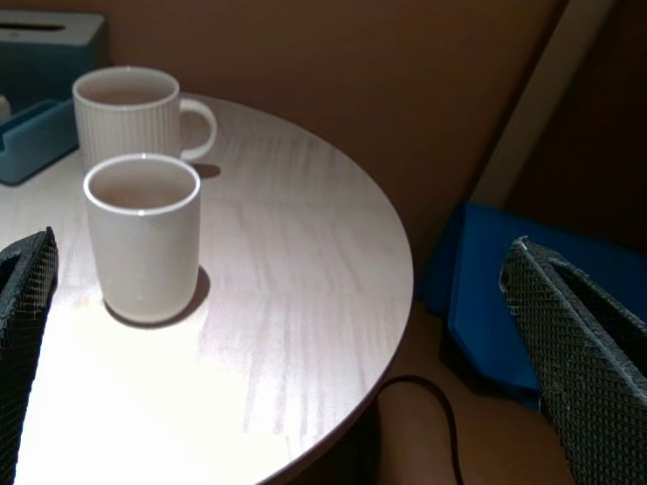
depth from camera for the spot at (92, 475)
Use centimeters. about 28.5 cm
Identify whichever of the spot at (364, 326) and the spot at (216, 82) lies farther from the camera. the spot at (216, 82)
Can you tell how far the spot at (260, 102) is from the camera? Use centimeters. about 74.5 cm
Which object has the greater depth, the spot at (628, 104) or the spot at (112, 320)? the spot at (628, 104)
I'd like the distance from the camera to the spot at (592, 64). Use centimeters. about 72.3 cm
